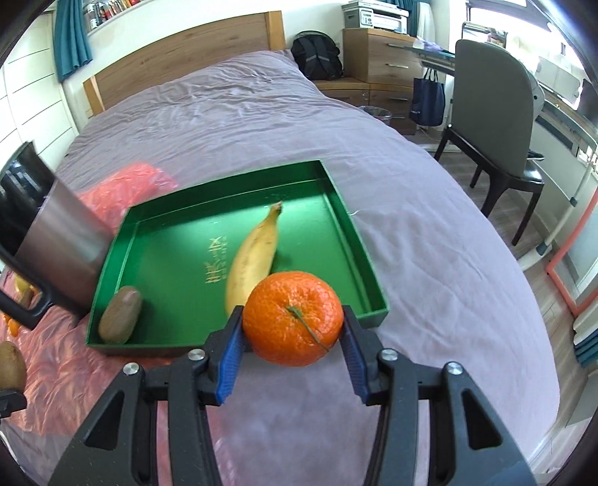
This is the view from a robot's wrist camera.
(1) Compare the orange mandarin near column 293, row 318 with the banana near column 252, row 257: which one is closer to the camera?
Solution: The orange mandarin
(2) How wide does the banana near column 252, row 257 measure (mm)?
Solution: 36 mm
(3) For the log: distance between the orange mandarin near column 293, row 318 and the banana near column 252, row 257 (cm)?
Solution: 12.1 cm
